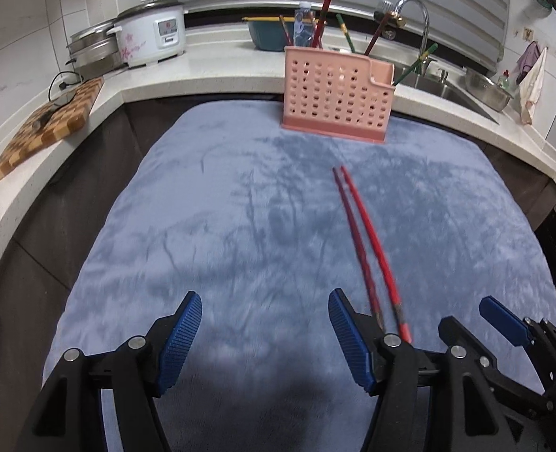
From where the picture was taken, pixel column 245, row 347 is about 0.173m away.
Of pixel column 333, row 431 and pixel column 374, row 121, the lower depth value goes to pixel column 333, row 431.
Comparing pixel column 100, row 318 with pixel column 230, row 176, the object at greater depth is pixel column 230, row 176.
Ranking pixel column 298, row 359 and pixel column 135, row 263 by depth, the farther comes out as pixel column 135, row 263.
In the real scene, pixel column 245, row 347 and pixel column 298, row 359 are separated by 0.042m, point to point.
